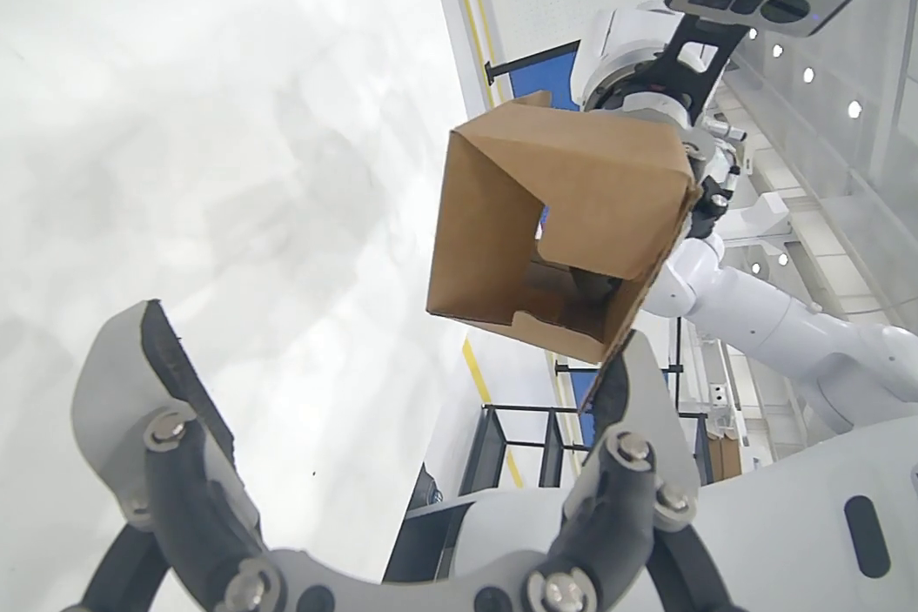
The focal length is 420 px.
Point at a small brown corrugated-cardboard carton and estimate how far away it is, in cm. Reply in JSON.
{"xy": [614, 183], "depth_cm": 12.8}
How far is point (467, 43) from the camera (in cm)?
258.8
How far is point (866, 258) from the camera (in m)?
3.984
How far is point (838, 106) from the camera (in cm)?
418.0
